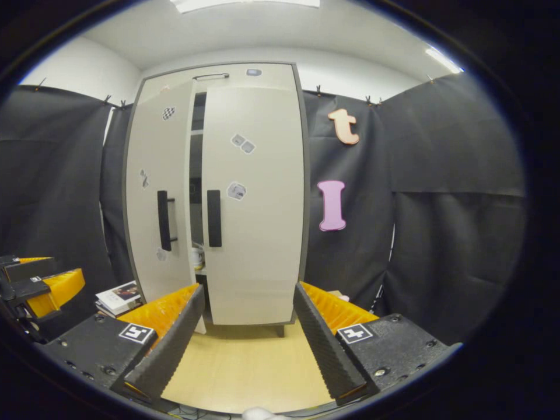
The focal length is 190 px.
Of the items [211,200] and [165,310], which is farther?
[211,200]

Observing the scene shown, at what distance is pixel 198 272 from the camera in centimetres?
47.5

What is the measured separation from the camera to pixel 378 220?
106.4cm

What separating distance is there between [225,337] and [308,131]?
4.048ft

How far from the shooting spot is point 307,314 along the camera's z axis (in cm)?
10.9

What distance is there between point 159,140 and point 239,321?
0.612 metres

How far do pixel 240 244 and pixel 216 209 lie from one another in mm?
113

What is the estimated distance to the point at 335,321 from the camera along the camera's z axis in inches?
3.55

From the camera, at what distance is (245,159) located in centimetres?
40.0

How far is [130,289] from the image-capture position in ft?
1.860

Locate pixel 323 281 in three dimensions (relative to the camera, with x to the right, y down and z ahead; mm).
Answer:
(292, 504, 1081)

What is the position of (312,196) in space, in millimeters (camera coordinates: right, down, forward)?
(190, -88, 1049)

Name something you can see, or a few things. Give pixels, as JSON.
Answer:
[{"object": "white shoe", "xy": [197, 256]}]

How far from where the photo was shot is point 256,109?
400 mm

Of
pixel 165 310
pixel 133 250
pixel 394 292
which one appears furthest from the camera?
pixel 394 292

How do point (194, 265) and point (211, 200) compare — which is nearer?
point (211, 200)

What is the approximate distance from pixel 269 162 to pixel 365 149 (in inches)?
35.03

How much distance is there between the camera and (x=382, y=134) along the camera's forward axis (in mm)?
999
